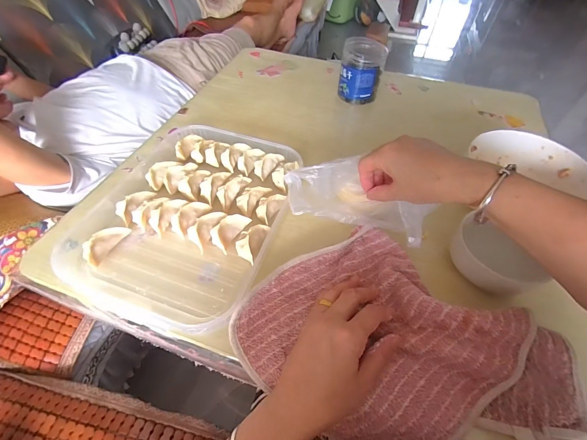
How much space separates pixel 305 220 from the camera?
0.42 meters

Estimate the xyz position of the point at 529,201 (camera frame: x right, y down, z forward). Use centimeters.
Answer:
(19.2, -1.5, 23.4)

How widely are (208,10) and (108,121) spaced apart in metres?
1.29

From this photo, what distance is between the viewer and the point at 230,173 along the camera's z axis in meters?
0.45

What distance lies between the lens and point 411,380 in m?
0.28

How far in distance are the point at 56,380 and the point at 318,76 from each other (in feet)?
2.71

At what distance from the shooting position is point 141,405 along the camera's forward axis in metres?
0.53

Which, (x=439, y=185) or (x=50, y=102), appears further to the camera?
(x=50, y=102)

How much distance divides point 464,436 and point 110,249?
16.82 inches

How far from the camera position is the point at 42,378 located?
0.55 meters

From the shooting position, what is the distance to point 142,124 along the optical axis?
82.4 cm

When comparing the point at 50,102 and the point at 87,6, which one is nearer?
the point at 50,102

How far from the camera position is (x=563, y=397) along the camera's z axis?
0.900 feet

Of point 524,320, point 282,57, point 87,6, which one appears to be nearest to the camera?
point 524,320

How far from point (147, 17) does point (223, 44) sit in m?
0.65

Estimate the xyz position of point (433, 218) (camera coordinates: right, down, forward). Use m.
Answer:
(0.189, -0.001, 0.390)

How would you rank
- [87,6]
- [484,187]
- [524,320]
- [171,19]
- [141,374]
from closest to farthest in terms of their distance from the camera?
[484,187], [524,320], [141,374], [87,6], [171,19]

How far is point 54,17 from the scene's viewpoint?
1.02 meters

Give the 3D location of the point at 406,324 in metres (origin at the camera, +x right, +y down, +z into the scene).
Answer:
(0.122, 0.113, 0.312)

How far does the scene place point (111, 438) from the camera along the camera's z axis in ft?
1.59

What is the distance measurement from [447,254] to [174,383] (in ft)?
2.83

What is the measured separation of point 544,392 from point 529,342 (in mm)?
43

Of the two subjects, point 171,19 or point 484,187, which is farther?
point 171,19
